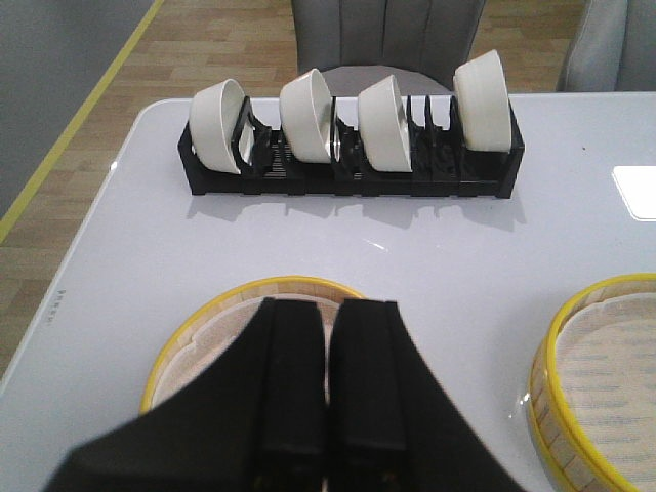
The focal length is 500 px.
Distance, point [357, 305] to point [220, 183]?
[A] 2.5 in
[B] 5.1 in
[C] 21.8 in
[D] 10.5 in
C
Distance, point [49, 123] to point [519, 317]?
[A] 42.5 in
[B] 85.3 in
B
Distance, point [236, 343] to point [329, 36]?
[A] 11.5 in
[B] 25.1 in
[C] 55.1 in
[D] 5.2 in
C
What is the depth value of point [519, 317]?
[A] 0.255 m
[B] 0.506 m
B
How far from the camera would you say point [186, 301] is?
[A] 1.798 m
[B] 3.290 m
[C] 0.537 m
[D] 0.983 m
C
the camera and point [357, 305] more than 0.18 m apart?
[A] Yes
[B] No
B
